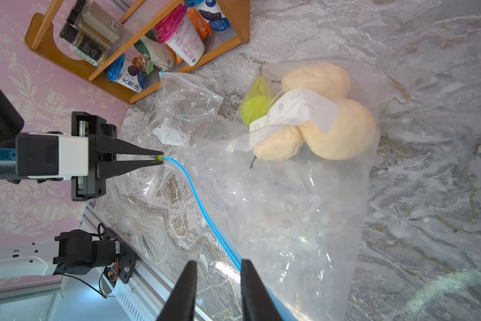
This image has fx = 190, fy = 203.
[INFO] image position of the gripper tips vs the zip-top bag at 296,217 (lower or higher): lower
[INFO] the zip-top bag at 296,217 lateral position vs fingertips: 12 centimetres right
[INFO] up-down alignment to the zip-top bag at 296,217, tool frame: 11 centimetres down
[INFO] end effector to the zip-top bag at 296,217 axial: 17 centimetres
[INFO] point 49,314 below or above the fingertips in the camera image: below
